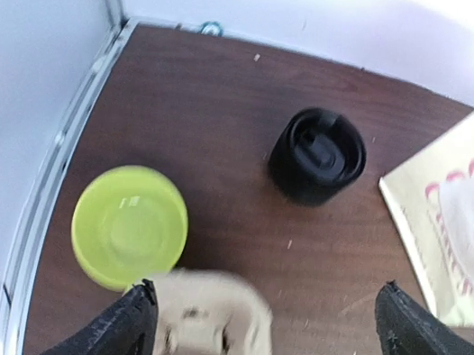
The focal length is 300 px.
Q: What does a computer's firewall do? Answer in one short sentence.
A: It filters network traffic to block unwanted connections.
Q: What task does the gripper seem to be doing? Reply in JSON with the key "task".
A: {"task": "holding or reaching for a pale object between its fingers"}
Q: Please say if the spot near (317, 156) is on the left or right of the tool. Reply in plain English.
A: I'm going with right.
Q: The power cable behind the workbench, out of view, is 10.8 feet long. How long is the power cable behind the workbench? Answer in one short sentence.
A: The power cable is 10.8 feet long.
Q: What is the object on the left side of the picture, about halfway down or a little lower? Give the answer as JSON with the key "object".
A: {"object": "a round yellow-green container, like a cup or bowl"}
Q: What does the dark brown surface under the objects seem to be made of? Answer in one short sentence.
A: It seems to be made of wood.
